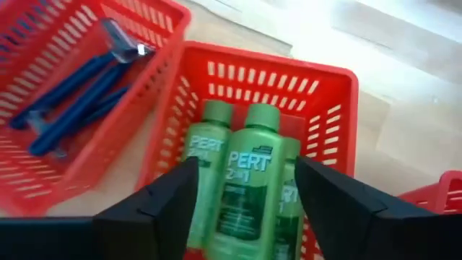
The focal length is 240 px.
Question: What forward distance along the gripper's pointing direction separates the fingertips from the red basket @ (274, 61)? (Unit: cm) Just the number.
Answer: 5.6

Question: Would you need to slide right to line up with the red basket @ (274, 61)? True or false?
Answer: true

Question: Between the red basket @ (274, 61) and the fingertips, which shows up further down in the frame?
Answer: the fingertips

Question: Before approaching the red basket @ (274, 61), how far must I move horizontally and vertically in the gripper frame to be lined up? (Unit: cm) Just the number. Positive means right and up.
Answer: 1.7, 4.4

